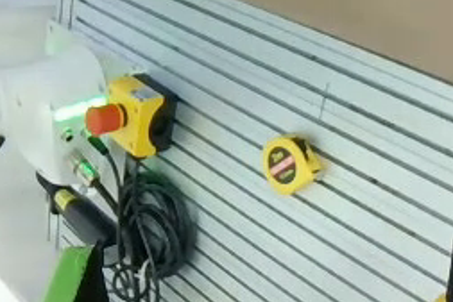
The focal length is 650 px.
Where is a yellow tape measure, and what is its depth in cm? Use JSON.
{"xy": [292, 161], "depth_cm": 65.6}
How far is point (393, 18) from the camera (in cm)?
41.4
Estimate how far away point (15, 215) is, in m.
1.941
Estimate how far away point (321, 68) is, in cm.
63.7
